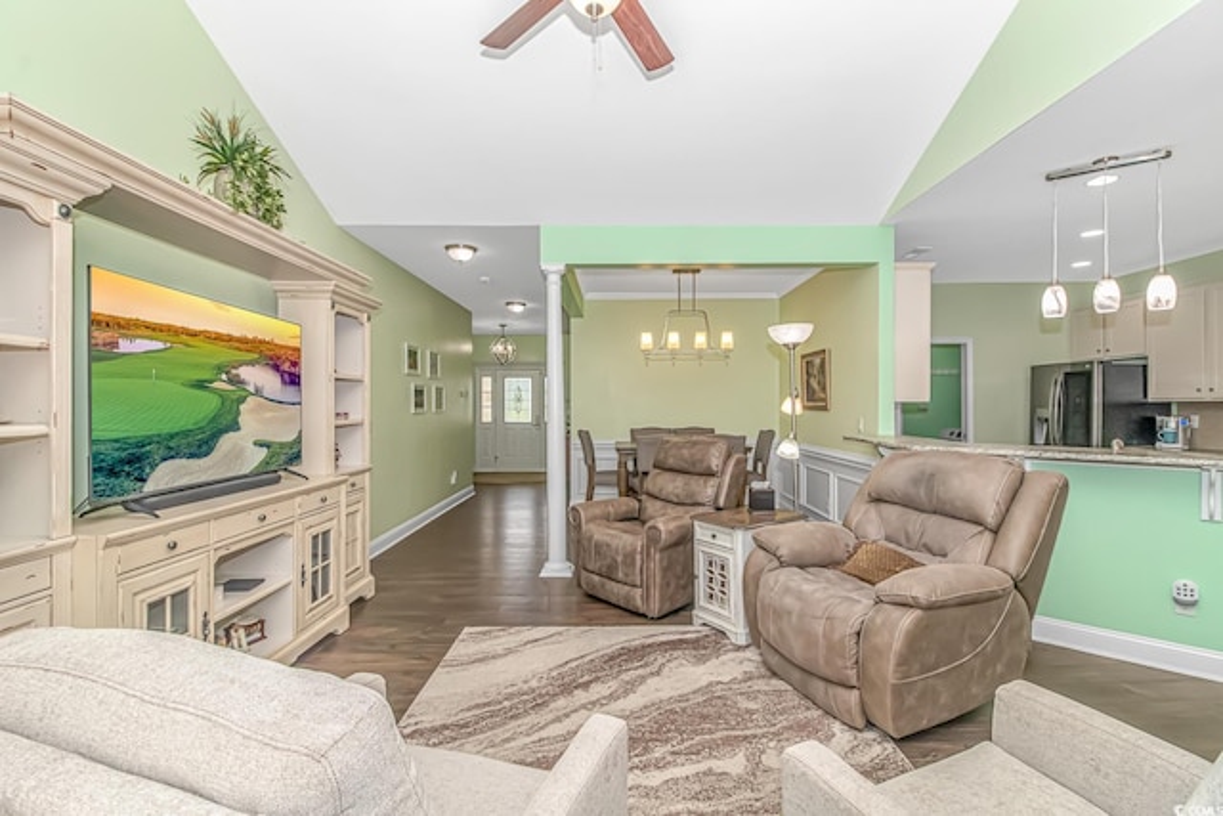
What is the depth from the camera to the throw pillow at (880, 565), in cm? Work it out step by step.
Edges: (839, 569), (922, 565)
Real span across the view ~ 38.5 cm
Span in pixels = sqrt((922 - 839)**2 + (569 - 565)**2) = 83 px
Focal length ~ 580 px
Depth = focal length * real span / span in pixels = 580 * 38.5 / 83 = 269.0 cm
